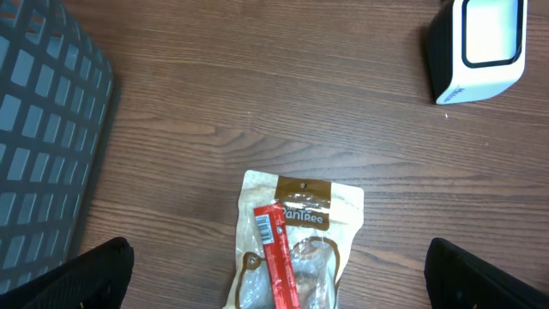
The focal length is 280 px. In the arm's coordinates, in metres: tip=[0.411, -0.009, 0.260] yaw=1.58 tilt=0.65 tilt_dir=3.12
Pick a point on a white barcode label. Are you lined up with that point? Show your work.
White barcode label: at (262, 219)
Where the gripper would land, going straight down: (268, 223)
Error right in the image: about -0.007 m
Error up in the image: about 0.005 m
Image right, in the arm's axes = (cos(yaw), sin(yaw)) = (cos(1.58), sin(1.58)) = (-0.009, 1.000)
Image up, in the arm's axes = (-sin(yaw), cos(yaw)) = (-1.000, -0.009)
Move = error right * image right + error up * image up = -0.007 * (-0.009, 1.000) + 0.005 * (-1.000, -0.009) = (-0.005, -0.007) m
New position = tip + move = (0.411, -0.009) + (-0.005, -0.007) = (0.406, -0.016) m
Distance to move = sqrt((-0.005)^2 + (-0.007)^2) = 0.009 m
Lined up (within 0.02 m)? 0.009 < 0.02, so yes
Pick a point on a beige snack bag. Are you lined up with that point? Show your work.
Beige snack bag: at (322, 204)
Where the gripper would land, going straight down: (268, 223)
Error right in the image: about 0.068 m
Error up in the image: about 0.023 m
Image right, in the arm's axes = (cos(yaw), sin(yaw)) = (cos(1.58), sin(1.58)) = (-0.009, 1.000)
Image up, in the arm's axes = (-sin(yaw), cos(yaw)) = (-1.000, -0.009)
Move = error right * image right + error up * image up = 0.068 * (-0.009, 1.000) + 0.023 * (-1.000, -0.009) = (-0.024, 0.068) m
New position = tip + move = (0.411, -0.009) + (-0.024, 0.068) = (0.387, 0.059) m
Distance to move = sqrt((-0.024)^2 + 0.068^2) = 0.072 m
Lined up (within 0.02 m)? 0.072 >= 0.02, so no
